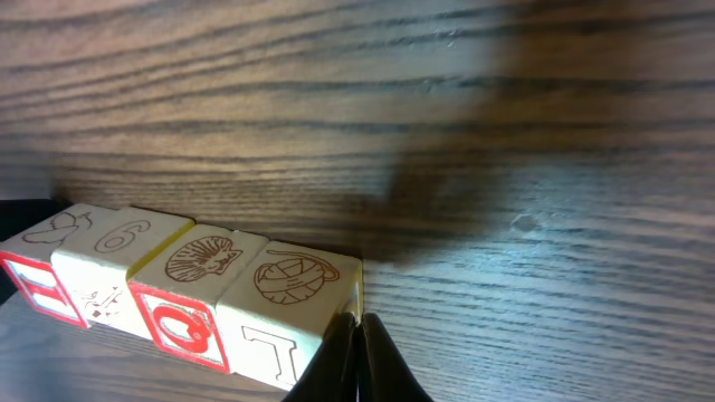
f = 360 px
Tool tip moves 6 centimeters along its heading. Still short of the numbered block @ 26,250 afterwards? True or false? false
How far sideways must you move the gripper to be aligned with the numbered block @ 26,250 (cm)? left by 10.8 centimeters
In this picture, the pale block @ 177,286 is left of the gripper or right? left
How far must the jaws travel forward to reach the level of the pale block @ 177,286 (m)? 0.009 meters
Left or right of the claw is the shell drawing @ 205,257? left
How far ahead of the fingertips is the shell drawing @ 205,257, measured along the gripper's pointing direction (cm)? 2.0 centimeters
